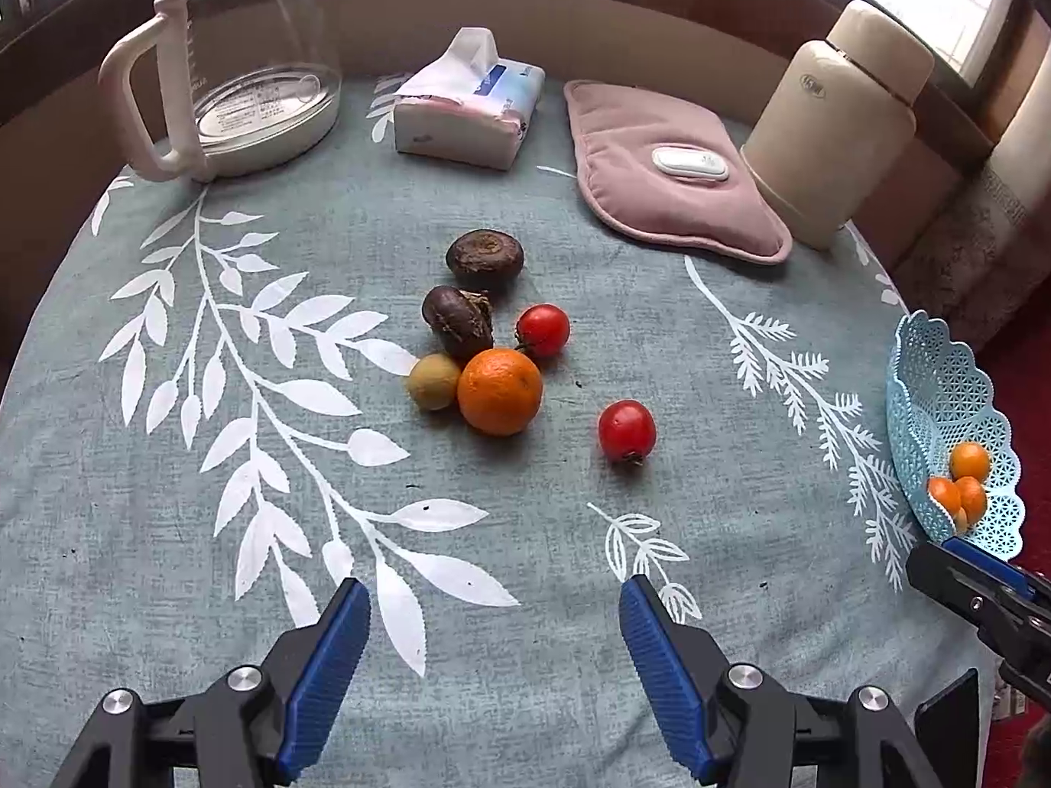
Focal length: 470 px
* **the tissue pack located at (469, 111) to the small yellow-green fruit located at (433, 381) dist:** 21 centimetres.
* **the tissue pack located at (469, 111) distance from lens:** 26 centimetres.
